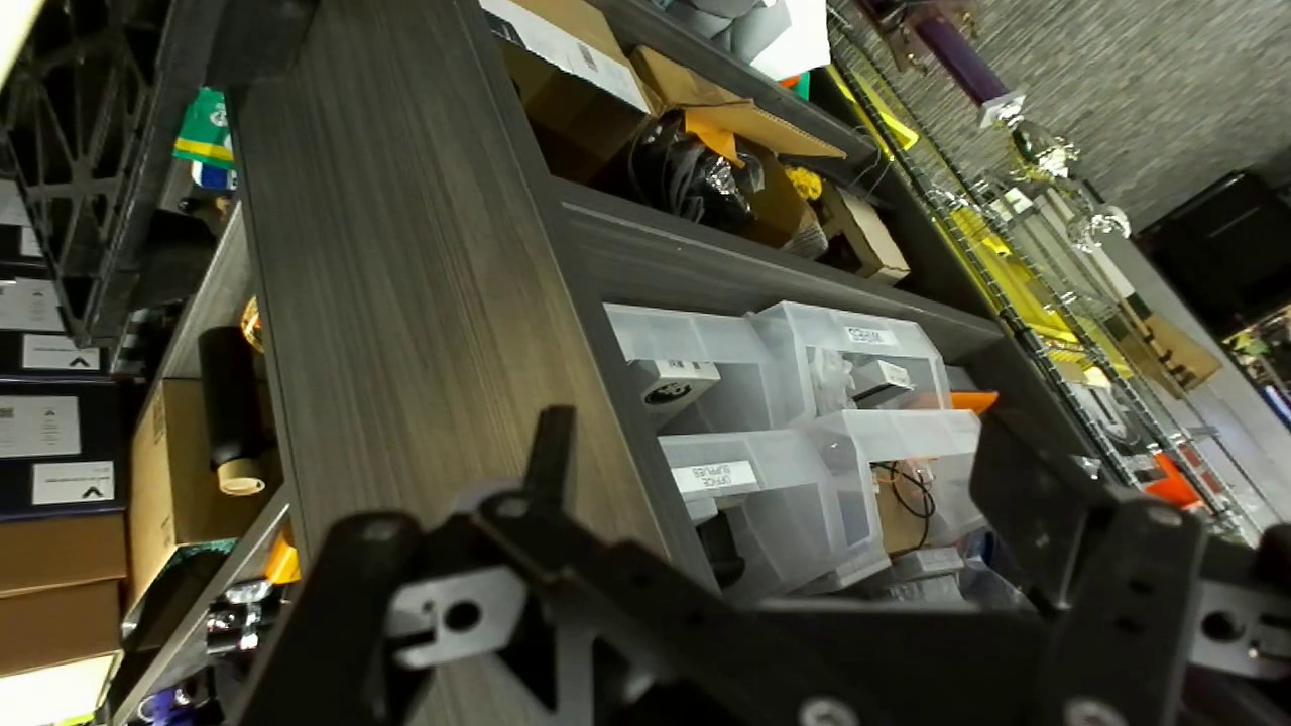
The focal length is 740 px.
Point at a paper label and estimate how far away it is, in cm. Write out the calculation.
Pixel: (37, 416)
Endpoints: (40, 396), (40, 456)
Size in pixels = 456 - 396 = 60 px
True size ≈ 9.3 cm
Distance from the camera = focal length × true size / size in pixels = 740 × 9.3 / 60 = 114.7 cm
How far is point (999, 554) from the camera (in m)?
0.992
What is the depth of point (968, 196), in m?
1.740
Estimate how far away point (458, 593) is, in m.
0.112
